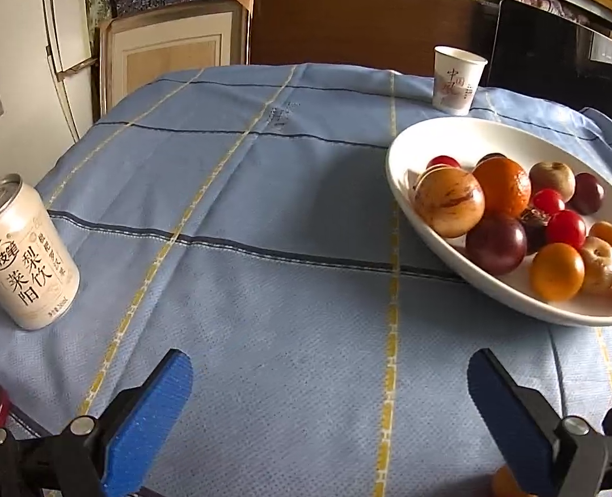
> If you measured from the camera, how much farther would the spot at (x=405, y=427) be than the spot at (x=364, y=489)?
0.8 in
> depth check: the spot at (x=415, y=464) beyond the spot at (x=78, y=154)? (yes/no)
No
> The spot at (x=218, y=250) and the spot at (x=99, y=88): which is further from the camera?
The spot at (x=99, y=88)
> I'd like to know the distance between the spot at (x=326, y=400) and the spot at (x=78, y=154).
14.2 in
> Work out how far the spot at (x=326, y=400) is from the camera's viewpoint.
6.3 in
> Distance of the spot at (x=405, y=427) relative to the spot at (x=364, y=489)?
1.5 in
